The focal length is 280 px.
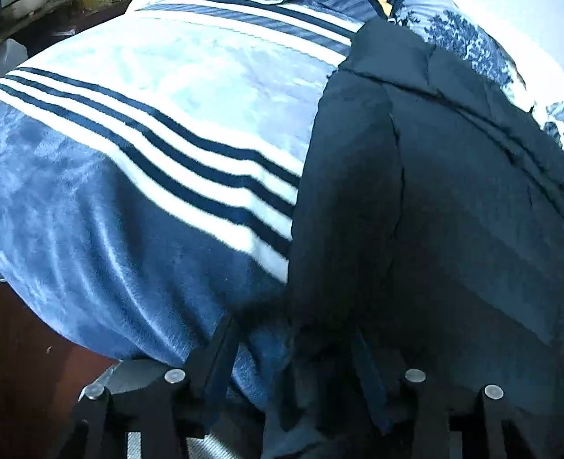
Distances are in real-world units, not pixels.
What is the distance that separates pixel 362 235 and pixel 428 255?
48 mm

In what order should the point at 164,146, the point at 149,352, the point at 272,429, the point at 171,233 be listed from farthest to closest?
the point at 164,146, the point at 171,233, the point at 149,352, the point at 272,429

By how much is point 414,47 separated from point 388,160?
242mm

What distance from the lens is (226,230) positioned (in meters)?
0.158

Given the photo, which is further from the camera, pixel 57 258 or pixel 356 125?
pixel 356 125

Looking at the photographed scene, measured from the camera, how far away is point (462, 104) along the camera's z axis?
0.836 ft

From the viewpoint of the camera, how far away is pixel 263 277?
0.482ft

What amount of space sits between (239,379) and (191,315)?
0.130 feet

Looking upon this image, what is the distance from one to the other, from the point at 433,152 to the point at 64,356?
2.250 ft

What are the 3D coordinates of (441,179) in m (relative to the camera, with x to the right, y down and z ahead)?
(0.124, -0.041, 0.189)

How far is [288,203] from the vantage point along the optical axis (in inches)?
7.08

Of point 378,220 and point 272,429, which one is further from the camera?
point 378,220

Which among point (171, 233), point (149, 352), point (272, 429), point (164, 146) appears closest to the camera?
point (272, 429)

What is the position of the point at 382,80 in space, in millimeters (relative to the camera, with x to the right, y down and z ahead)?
(109, -168, 263)

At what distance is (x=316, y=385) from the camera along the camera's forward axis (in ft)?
0.336

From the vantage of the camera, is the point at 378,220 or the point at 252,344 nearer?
the point at 252,344

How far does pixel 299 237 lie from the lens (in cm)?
15.0

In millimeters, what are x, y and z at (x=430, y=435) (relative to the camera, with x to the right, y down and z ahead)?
(33, 45, 42)

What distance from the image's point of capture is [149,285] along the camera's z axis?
124 mm

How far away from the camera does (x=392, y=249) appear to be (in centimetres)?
15.0

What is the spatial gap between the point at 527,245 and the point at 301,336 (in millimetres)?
218

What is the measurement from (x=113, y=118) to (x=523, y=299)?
361 mm

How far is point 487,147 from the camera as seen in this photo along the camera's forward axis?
0.772ft
